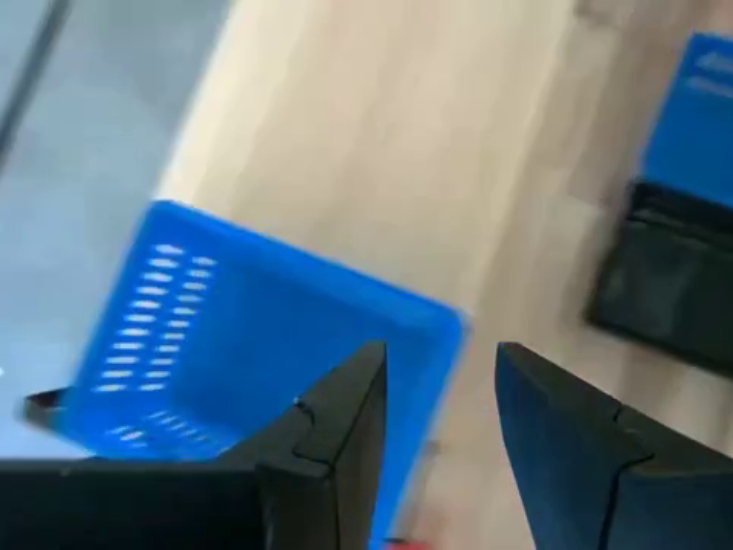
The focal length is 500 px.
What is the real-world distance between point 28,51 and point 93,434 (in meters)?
1.861

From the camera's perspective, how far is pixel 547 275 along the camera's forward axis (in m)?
0.385

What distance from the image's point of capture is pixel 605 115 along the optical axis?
393 millimetres

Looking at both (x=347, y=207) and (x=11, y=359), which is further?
(x=11, y=359)

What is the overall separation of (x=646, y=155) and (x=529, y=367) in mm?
307

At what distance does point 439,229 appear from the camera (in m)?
0.409

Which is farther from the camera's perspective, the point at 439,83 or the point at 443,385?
the point at 439,83

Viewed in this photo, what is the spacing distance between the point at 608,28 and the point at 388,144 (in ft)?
0.691

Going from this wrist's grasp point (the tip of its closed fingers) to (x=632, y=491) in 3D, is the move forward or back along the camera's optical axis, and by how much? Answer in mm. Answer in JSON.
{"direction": "back", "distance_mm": 55}

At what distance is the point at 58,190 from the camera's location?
1.545 metres

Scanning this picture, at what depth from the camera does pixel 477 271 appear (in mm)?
397

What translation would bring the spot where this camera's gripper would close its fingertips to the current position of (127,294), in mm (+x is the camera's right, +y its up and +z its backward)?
(-127, 11, -126)

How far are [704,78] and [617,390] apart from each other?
24.9 centimetres

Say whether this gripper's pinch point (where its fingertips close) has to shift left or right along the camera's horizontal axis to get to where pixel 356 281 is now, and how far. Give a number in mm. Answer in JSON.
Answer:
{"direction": "left", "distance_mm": 23}

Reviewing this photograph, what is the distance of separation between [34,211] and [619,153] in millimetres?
1671

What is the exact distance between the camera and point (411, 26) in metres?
0.441

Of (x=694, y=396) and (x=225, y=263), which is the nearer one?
(x=225, y=263)

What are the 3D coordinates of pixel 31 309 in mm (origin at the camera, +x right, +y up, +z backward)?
(-971, -100, -1507)

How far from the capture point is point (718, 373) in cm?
33.5

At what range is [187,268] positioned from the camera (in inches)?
10.12

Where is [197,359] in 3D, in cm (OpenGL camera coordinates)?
(-9.0, -4.6, -27.4)

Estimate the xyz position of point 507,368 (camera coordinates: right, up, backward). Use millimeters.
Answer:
(27, -18, -94)

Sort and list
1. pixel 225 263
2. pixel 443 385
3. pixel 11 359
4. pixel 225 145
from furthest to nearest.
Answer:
pixel 11 359 > pixel 225 145 > pixel 225 263 > pixel 443 385

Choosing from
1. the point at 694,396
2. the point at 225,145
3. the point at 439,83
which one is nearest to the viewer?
the point at 694,396

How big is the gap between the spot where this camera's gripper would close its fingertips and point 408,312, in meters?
0.094

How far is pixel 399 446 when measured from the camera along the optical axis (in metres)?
0.202

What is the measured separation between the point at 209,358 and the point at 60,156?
158.7 cm
